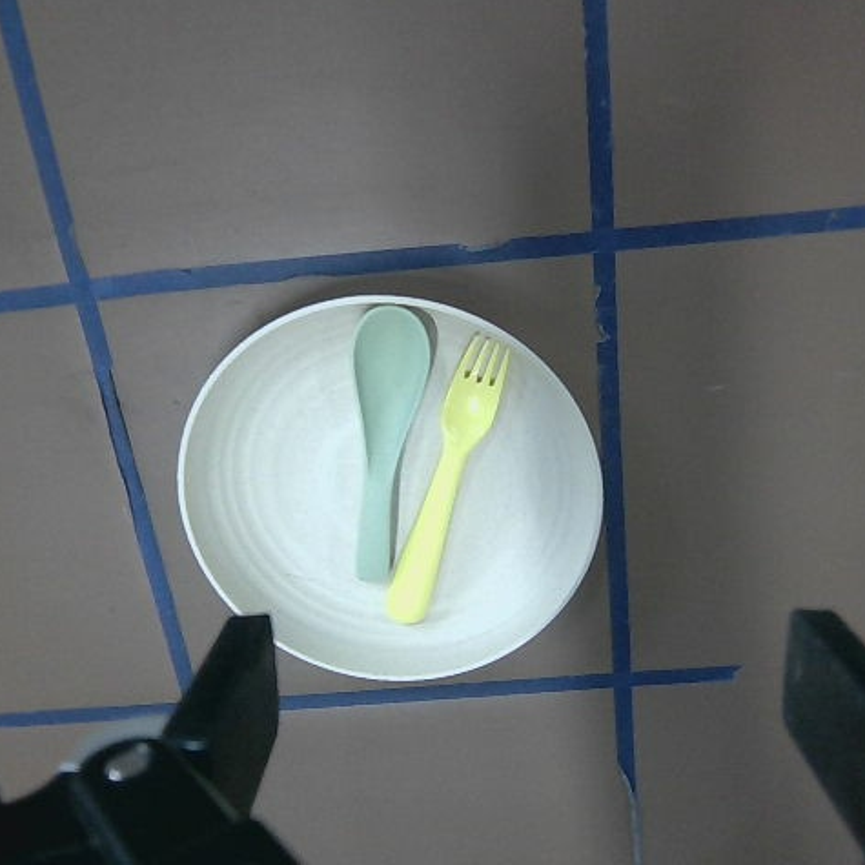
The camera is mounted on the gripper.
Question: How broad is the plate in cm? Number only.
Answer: 19.5

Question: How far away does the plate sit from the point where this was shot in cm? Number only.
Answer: 41.0

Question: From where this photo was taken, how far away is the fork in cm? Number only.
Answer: 38.8

